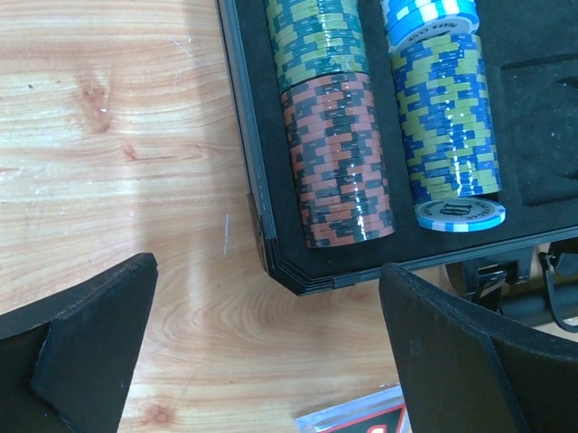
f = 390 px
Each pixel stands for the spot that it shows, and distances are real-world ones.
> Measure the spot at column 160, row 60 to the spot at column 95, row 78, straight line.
3.5 centimetres
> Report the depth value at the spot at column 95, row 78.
20.0 centimetres
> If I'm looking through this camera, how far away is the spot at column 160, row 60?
20.6 centimetres
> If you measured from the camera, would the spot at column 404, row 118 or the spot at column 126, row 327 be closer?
the spot at column 126, row 327
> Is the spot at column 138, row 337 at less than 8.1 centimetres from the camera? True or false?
false
